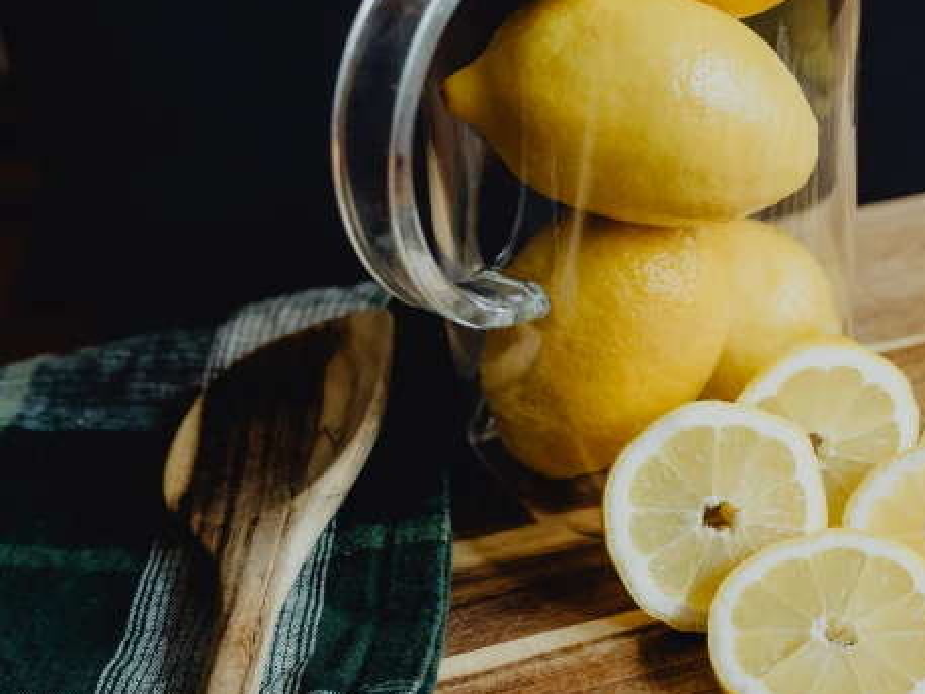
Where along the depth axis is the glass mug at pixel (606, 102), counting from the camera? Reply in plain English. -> Looking through the camera, the glass mug at pixel (606, 102) is about 565 mm away.
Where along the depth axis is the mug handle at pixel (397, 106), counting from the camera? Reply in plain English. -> Looking through the camera, the mug handle at pixel (397, 106) is about 533 mm away.
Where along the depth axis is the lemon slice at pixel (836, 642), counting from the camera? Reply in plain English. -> Looking through the camera, the lemon slice at pixel (836, 642) is about 558 mm away.
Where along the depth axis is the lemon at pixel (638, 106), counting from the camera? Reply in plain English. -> Looking through the camera, the lemon at pixel (638, 106) is about 563 mm away.
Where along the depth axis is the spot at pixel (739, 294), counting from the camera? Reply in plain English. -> Looking through the camera, the spot at pixel (739, 294) is about 621 mm away.
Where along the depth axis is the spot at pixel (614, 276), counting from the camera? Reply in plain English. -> Looking through the camera, the spot at pixel (614, 276) is about 592 mm away.
